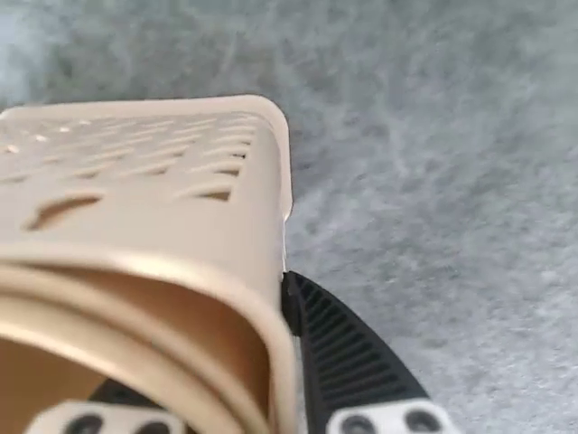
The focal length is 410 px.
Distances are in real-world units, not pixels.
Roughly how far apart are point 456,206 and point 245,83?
12.2 cm

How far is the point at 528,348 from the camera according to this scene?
24.5cm

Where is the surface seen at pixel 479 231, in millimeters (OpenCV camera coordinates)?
(101, 9, 215)

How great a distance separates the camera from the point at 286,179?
0.679ft

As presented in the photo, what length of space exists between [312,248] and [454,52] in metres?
0.116

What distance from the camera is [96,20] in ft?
0.593

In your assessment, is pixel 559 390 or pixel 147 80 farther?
pixel 559 390

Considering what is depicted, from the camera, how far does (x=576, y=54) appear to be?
0.177m

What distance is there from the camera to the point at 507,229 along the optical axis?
21.4cm

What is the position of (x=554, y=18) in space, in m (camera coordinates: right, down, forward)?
(0.113, -0.082, 0.172)

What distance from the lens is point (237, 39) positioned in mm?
181

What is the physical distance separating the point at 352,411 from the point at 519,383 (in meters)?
0.237

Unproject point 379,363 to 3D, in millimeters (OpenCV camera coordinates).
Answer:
(20, 32, 88)

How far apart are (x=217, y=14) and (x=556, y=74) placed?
0.496 ft

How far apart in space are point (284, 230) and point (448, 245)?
88mm

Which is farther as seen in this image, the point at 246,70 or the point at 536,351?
the point at 536,351

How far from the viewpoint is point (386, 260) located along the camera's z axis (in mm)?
225

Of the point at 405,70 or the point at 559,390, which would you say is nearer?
the point at 405,70

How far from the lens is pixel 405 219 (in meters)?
0.214

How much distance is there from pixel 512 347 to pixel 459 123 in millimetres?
144

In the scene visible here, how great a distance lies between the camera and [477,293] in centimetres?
23.1
